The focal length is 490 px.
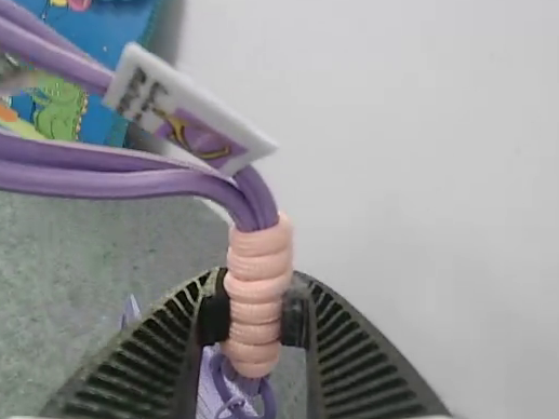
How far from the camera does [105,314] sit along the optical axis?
0.414m

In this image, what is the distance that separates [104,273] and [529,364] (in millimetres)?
374

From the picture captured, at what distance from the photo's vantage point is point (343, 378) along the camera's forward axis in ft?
0.301

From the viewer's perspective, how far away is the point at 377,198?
17.23 inches

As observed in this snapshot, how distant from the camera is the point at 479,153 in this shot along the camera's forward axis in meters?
0.370

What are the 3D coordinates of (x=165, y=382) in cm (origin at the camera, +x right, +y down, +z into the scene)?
(-2.1, 3.1, 9.0)

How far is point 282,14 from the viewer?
1.346 feet

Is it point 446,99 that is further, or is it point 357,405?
point 446,99

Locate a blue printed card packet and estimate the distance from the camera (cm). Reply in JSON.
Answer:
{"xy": [69, 23], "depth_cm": 44.5}

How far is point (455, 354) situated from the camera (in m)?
0.461

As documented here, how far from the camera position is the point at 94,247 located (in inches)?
18.36

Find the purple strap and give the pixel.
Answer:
(65, 163)

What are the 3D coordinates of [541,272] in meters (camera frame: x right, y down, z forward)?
(0.199, 0.048, 0.380)

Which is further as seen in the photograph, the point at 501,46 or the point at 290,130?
the point at 290,130

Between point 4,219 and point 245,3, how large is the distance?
0.296 m

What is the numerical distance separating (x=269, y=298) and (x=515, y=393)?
407 millimetres

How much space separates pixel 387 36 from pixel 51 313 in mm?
344

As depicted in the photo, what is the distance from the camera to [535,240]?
37.2 cm

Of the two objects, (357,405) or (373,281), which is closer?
(357,405)
